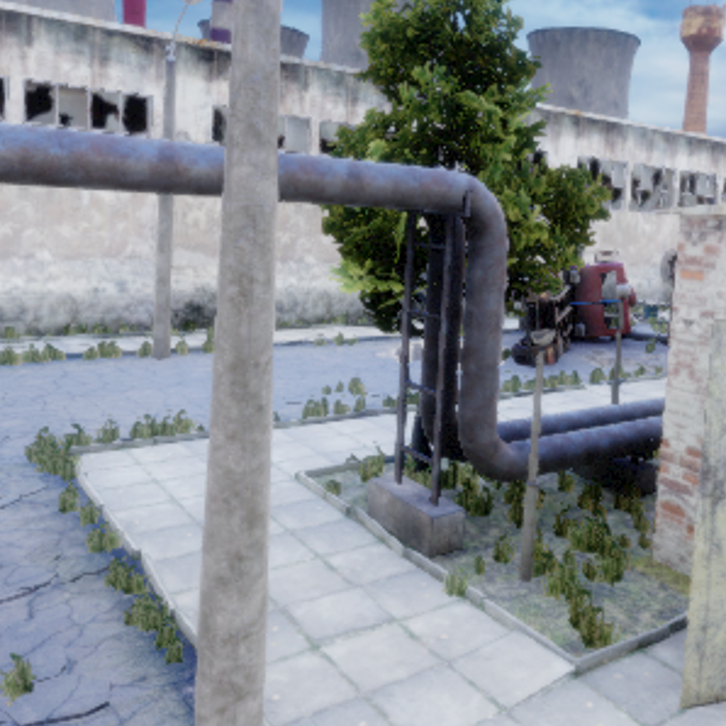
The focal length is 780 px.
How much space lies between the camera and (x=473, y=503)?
41.7 feet

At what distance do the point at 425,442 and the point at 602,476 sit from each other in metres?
3.32

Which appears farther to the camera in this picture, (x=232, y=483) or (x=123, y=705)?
(x=123, y=705)

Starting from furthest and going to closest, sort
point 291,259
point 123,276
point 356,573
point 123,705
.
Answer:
point 291,259 > point 123,276 > point 356,573 > point 123,705

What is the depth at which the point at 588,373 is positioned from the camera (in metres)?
23.9

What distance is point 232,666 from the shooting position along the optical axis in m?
6.44

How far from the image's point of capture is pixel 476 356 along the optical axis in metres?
11.2

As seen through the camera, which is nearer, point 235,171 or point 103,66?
point 235,171

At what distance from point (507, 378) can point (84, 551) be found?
547 inches

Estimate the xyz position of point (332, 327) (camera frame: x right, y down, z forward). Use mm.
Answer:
(-937, -1494, 30927)

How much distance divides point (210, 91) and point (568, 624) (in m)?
23.6

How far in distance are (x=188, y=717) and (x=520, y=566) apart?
4.44m

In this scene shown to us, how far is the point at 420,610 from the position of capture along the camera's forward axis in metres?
9.87

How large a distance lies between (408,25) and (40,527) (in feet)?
30.1

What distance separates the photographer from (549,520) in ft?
41.1

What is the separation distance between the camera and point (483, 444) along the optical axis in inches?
451

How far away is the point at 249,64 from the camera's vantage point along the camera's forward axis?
18.3 feet

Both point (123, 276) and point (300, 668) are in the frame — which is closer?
point (300, 668)

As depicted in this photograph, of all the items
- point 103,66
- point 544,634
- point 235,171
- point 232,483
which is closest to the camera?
point 235,171

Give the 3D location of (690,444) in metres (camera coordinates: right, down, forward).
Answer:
(4.55, 1.13, 10.32)

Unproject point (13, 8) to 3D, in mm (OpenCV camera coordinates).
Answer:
(-10078, -10611, 24327)

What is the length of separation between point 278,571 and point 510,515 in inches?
145

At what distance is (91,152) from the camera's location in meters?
8.21
